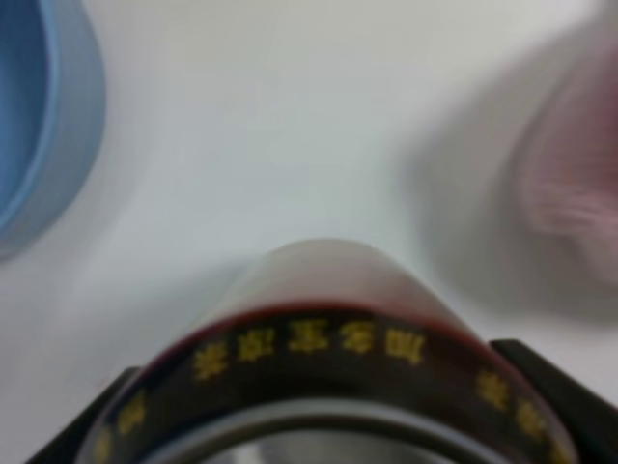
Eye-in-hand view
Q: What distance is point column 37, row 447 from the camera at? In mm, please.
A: 200
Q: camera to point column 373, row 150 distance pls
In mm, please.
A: 190
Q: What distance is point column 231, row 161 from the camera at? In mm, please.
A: 191
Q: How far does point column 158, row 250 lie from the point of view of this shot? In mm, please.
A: 194
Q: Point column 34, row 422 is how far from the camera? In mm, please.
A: 199
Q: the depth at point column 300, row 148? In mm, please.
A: 190
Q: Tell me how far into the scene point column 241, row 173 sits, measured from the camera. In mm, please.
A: 191
